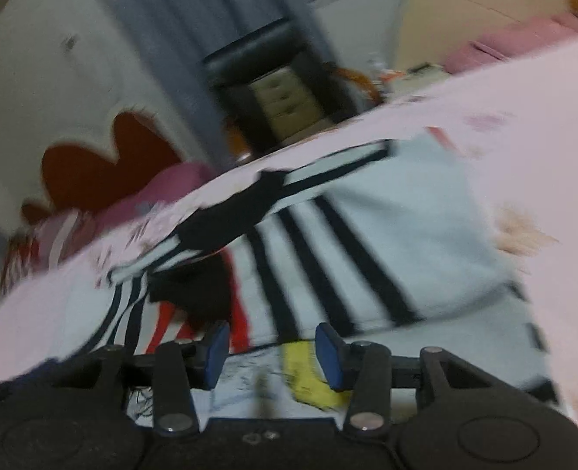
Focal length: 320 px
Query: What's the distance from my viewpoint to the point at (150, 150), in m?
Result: It's 1.56 m away.
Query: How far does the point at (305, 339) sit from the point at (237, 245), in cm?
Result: 14 cm
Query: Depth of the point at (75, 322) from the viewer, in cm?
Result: Around 38 cm.
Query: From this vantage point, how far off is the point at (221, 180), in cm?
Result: The point at (221, 180) sits about 46 cm away.
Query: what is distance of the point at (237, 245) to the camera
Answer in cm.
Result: Maybe 32 cm.
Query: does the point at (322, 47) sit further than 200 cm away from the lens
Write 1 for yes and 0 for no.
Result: 0
